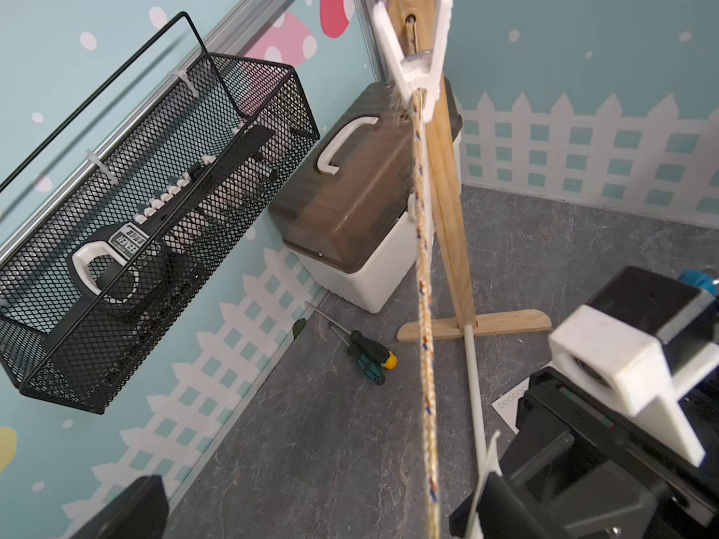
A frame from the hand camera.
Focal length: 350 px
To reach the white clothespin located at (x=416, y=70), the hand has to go right.
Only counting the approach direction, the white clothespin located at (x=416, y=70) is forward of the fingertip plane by 13.3 cm.
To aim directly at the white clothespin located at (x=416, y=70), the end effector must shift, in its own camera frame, up.
